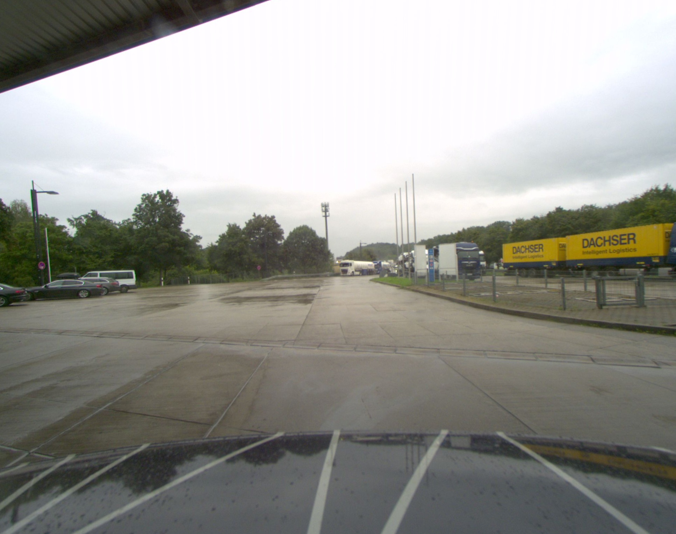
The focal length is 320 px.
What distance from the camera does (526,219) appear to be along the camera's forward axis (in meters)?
58.8

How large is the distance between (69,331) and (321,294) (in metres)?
13.1

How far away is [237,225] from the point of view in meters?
55.9

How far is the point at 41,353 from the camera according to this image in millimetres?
7129

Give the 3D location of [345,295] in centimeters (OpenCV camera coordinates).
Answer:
(39, 171, 1910)

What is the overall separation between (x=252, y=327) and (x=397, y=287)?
16.9 metres

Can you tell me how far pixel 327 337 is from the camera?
7.67 metres

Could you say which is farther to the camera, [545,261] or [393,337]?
[545,261]

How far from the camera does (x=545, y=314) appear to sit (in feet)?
30.1

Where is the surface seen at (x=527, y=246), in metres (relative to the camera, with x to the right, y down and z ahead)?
(20.30, -2.13, 34.15)

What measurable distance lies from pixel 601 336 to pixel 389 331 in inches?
182

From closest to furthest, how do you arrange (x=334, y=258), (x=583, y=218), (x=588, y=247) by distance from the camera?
(x=588, y=247) → (x=583, y=218) → (x=334, y=258)

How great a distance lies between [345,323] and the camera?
947cm

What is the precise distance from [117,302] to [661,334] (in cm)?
2360

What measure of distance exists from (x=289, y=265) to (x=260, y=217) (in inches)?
435

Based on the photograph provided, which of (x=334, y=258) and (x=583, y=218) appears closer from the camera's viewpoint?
(x=583, y=218)

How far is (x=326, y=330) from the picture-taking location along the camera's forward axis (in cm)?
855

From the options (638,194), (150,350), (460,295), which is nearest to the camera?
(150,350)

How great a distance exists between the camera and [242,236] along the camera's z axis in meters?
55.0

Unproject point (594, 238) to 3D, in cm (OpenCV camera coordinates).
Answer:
(2145, -235, 2673)

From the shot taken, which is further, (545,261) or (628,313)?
(545,261)

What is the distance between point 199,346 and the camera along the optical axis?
7129 mm

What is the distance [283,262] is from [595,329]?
57.9 m
